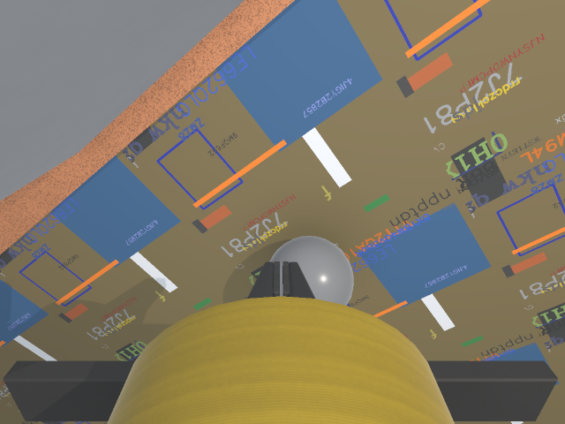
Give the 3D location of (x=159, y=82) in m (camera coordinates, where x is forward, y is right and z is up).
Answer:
(0.784, -0.274, 0.288)

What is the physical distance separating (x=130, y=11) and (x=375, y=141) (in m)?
0.237

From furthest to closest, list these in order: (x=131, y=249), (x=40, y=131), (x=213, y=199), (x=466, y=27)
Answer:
(x=40, y=131)
(x=131, y=249)
(x=213, y=199)
(x=466, y=27)

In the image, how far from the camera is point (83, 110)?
49.7 cm

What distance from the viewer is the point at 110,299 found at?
28.6 cm

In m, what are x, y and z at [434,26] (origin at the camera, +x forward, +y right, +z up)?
(0.181, 0.078, 0.095)

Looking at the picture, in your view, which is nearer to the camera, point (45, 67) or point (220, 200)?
point (220, 200)

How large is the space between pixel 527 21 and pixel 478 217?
0.376ft

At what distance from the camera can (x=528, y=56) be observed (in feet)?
0.609

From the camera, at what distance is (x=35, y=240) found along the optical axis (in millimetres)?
260

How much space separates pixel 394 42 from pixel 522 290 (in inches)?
8.04

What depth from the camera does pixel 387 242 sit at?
247 millimetres

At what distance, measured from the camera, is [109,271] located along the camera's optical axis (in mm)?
271

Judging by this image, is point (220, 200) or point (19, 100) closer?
point (220, 200)

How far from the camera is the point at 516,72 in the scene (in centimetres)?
19.0

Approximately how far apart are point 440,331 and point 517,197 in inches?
4.91

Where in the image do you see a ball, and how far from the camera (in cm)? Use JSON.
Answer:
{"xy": [319, 268], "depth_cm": 20.4}

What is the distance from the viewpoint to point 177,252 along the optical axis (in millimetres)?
259
